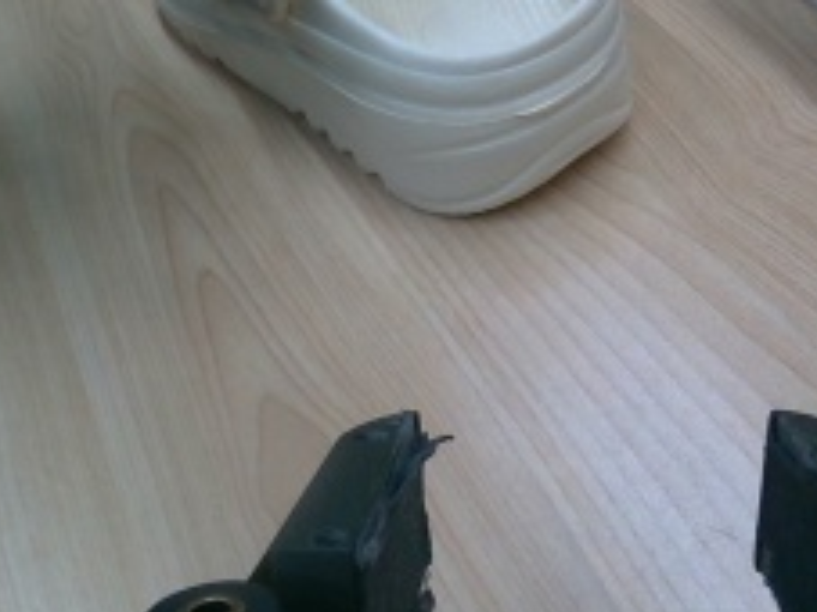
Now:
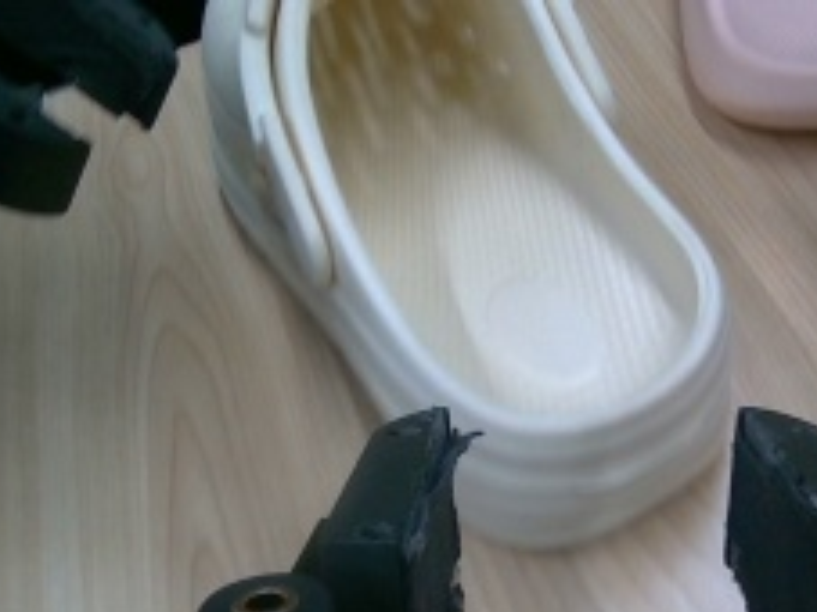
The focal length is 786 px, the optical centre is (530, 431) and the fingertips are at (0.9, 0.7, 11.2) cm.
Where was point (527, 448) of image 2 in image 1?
[453, 74]
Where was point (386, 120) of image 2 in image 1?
out of view
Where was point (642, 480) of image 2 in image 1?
[569, 112]
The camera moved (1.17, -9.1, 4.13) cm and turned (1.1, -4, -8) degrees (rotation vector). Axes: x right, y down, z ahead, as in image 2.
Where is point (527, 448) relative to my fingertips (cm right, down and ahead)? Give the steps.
Same point in image 1: (453, 74)
Lens distortion: small
With the camera's turn undone = (453, 74) rotated by (-1.1, 4, 8) degrees = (557, 89)
Disparity in y = 89 − 448 = -359 px
Pixels from centre = 89 − 431 = -342 px
Depth = (focal length × move down − pixels from centre × move ahead) ÷ disparity = (786 × (-9.1) − (-342) × 4.13) ÷ (-359) = (-7152.6 − (-1412.46)) ÷ (-359) = -5740.14 ÷ (-359) = 16.0 cm
Right of the camera = (x − centre x) × depth ÷ focal length = (527 − 530) × 16.0 ÷ 786 = -0.1 cm
Down from the camera = (y − centre y) × depth ÷ focal length = (448 − 431) × 16.0 ÷ 786 = 0.3 cm
Offset = (right, down, depth) − fingertips = (-0.1, 0.3, 16.0) − (0.9, 0.7, 11.2) = (-1.0, -0.4, 4.8) cm
Is that point where the fingertips would close? no
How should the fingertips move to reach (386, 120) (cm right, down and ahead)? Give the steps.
Same point in image 1: out of view, so can't triangulate
Estimated depth ≈ 23.1 cm
Right of the camera = (x − centre x) × depth ÷ focal length = (386 − 530) × 23.1 ÷ 786 = -4.2 cm
Down from the camera = (y − centre y) × depth ÷ focal length = (120 − 431) × 23.1 ÷ 786 = -9.1 cm
Offset = (right, down, depth) − fingertips = (-4.2, -9.1, 23.1) − (0.9, 0.7, 11.2) = (-5.1, -9.8, 11.9) cm
Is that point where the fingertips would close? no
